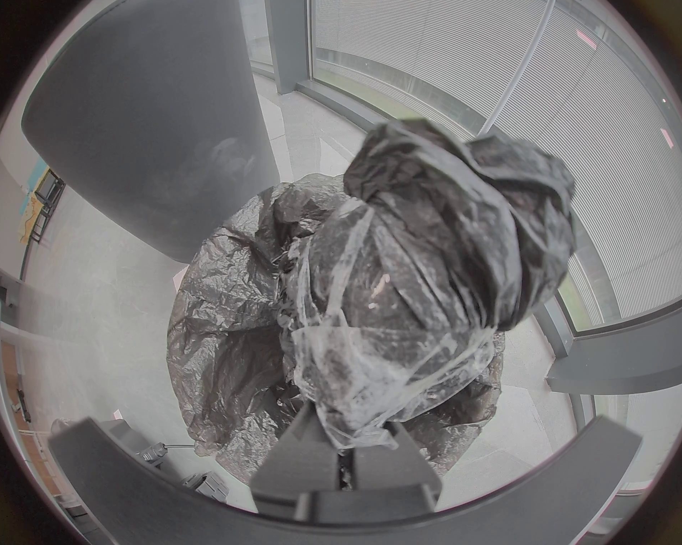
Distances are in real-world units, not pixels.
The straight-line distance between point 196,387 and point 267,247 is 10.3 cm.
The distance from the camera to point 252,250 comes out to 12.0 cm.
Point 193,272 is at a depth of 10.5 cm.
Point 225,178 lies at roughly 19.9 cm from the camera.
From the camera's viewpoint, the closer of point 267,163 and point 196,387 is point 196,387.
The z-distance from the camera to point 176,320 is 9.3 cm.
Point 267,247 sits 12.0 cm from the camera.
